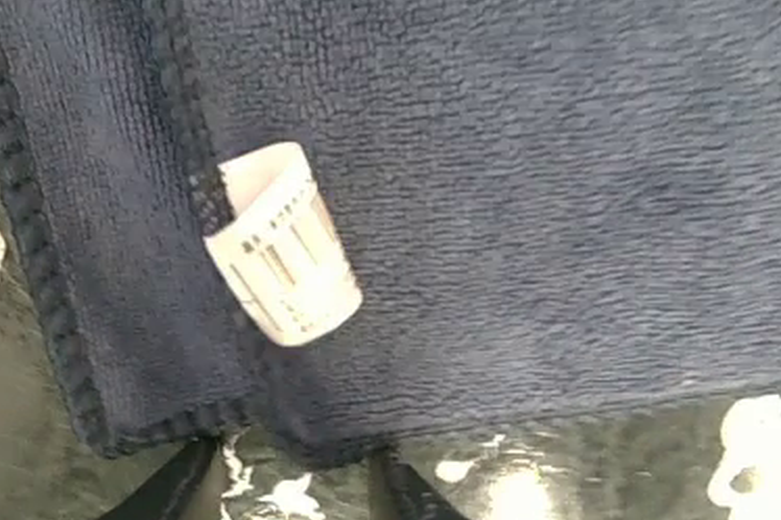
**open gripper how much for the white label? In mm, please. A rough figure will do. Leave out the unit.**
18

**Okay, and how long is the white label? In mm, please. A rough figure will do. Leave out the unit.**
31

**Can you tell how far the white label is from the camera? In mm, please. A rough figure will do. Leave out the unit.**
118

